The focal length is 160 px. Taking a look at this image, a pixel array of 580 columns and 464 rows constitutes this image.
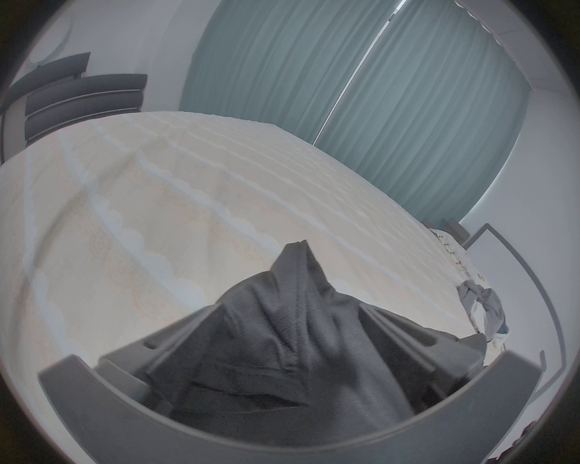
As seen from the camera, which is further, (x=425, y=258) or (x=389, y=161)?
(x=389, y=161)

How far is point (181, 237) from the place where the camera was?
0.104m

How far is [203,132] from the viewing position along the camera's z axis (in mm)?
297

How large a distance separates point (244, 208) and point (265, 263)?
69mm

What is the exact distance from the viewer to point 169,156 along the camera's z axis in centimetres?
17.2

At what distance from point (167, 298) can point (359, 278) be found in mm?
178

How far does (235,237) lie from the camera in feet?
0.427

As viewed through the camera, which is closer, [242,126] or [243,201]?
[243,201]

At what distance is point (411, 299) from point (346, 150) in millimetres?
1288

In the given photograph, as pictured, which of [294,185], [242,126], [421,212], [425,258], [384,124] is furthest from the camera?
[421,212]

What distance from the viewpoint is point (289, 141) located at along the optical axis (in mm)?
668

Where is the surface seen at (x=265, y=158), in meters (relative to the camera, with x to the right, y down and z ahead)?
(-0.051, -0.159, 0.319)

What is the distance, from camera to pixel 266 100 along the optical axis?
44.11 inches

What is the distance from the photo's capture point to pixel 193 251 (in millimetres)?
102

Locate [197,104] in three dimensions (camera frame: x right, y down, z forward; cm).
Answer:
(-101.8, -141.6, 127.6)

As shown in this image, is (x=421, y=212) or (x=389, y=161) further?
(x=421, y=212)

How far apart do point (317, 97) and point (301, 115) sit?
8.01 inches

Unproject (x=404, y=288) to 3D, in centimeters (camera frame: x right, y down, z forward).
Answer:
(17.3, 8.4, 19.6)

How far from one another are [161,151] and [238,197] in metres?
0.148

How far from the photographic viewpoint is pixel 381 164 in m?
1.141

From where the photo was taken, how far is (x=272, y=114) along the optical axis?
1.174 m

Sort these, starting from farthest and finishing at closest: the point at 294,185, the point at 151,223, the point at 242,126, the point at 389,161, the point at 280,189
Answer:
the point at 389,161 > the point at 242,126 > the point at 294,185 > the point at 280,189 > the point at 151,223

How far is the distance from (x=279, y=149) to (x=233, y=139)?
0.156m
